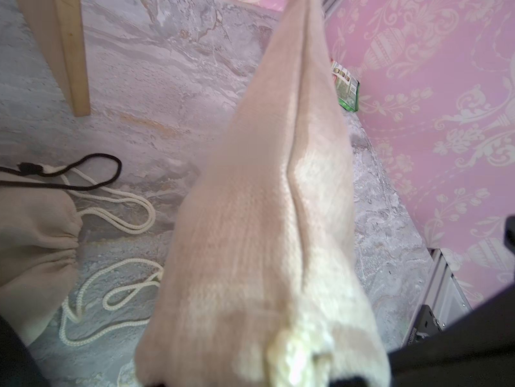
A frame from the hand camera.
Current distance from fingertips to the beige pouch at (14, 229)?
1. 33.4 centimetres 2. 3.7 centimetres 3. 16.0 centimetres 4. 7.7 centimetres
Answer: 3. 16.0 centimetres
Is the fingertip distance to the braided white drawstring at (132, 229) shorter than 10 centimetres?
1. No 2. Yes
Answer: 1. No
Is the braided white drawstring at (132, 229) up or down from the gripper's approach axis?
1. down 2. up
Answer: 1. down
